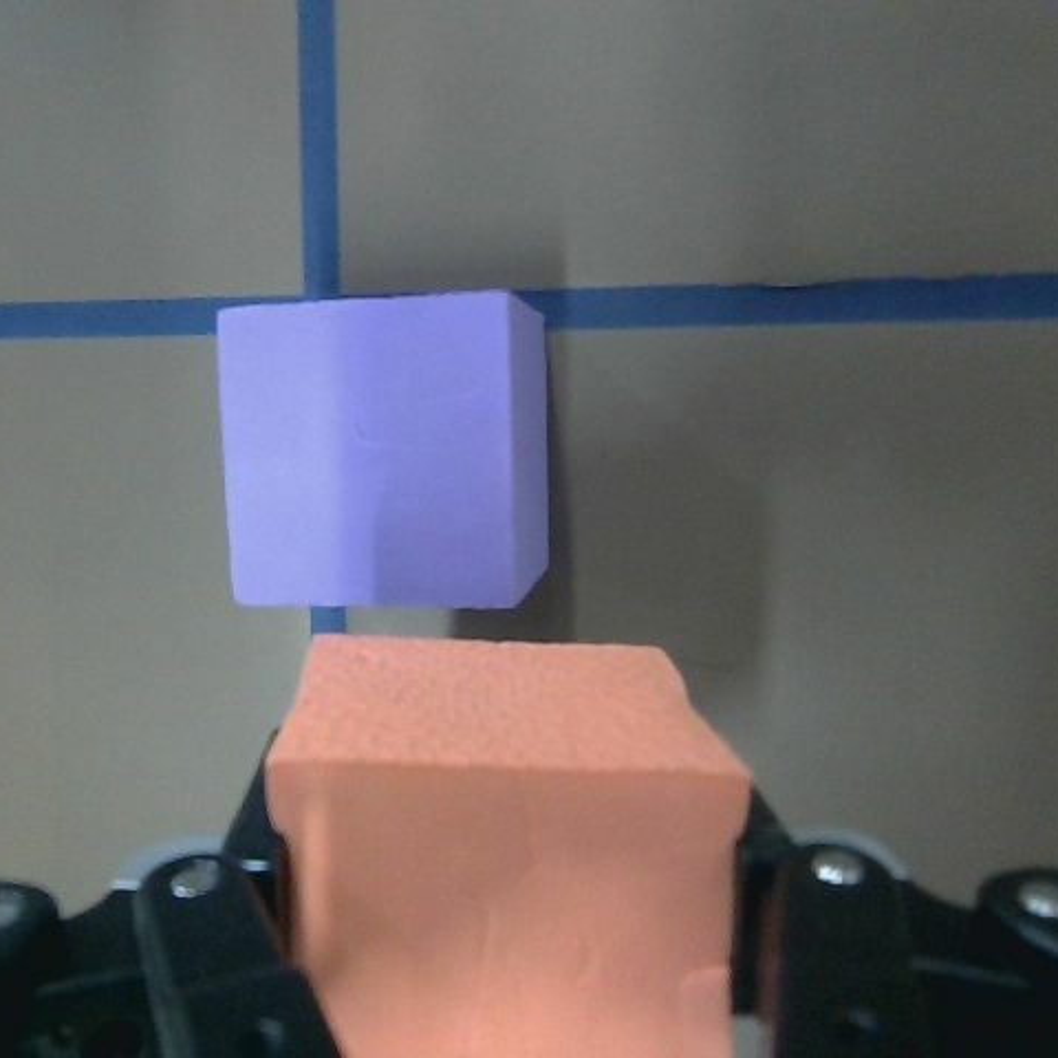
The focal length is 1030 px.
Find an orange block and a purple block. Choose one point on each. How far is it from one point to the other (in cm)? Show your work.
Orange block: pixel (512, 816), depth ≈ 12.2 cm
Purple block: pixel (384, 419), depth ≈ 19.9 cm
Gap in the image plane ≈ 5.8 cm
Depth gap = 19.9 - 12.2 = 7.7 cm
Straight-line distance = sqrt(gap in the image plane^2 + depth gap^2) = sqrt(5.8^2 + 7.7^2) = 9.6 cm
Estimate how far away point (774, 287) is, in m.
0.236
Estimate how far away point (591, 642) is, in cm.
25.7
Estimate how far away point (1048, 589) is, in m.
0.229
